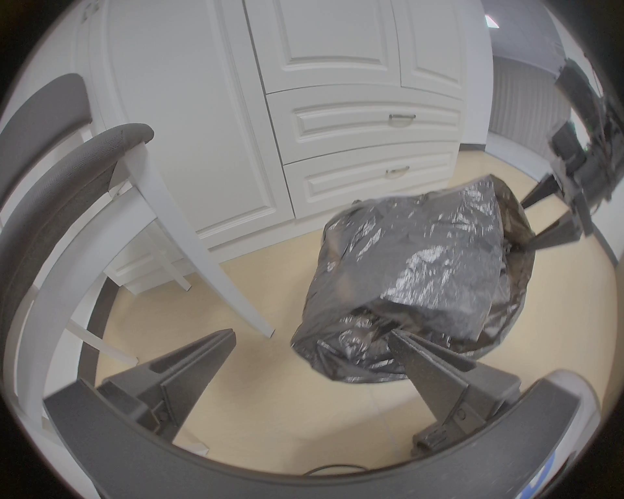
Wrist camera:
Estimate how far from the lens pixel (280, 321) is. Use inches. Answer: About 15.8 in.
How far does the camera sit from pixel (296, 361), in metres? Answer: About 0.330 m.
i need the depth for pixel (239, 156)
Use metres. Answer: About 0.367 m.
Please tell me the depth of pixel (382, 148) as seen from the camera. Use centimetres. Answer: About 46.3 cm.
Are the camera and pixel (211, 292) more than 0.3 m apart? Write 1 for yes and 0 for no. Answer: 1
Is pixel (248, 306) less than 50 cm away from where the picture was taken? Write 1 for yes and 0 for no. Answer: 1
